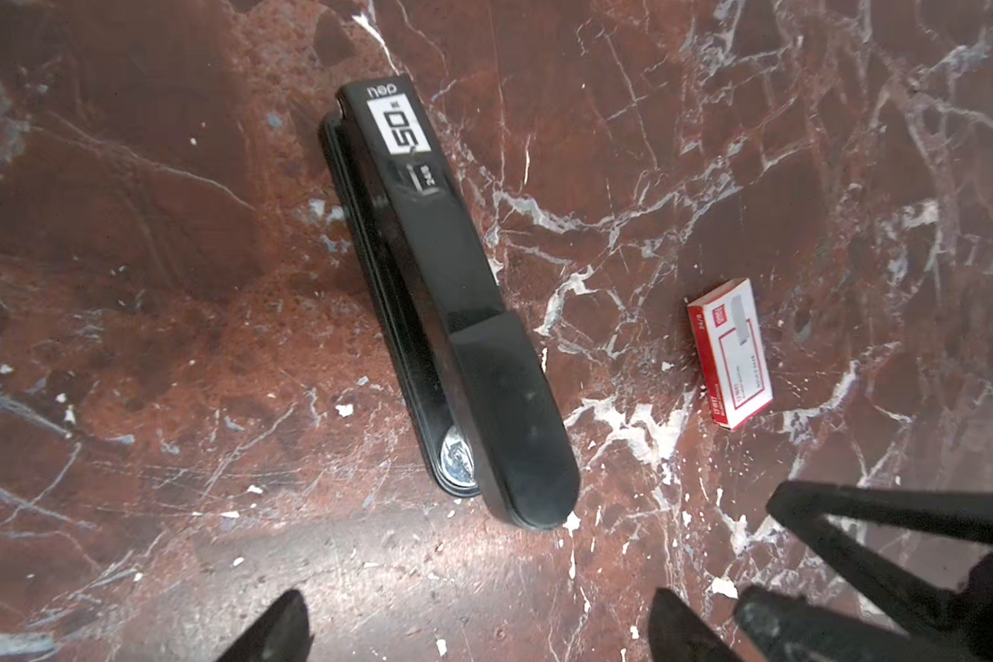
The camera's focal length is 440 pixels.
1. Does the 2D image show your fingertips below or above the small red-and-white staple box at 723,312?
below
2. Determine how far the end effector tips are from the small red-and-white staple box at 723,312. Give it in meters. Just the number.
0.217
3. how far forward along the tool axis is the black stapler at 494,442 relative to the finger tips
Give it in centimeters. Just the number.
4.5
